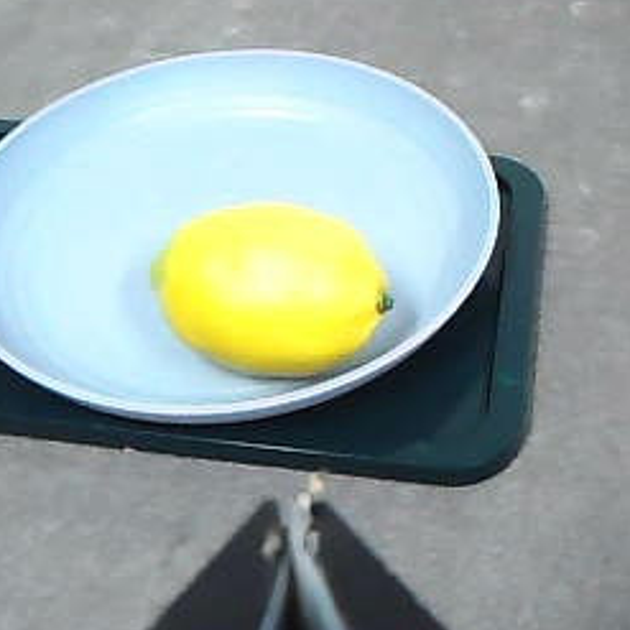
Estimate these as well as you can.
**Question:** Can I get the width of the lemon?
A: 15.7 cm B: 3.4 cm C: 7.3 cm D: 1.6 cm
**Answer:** C

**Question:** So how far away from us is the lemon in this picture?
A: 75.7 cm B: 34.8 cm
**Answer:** B

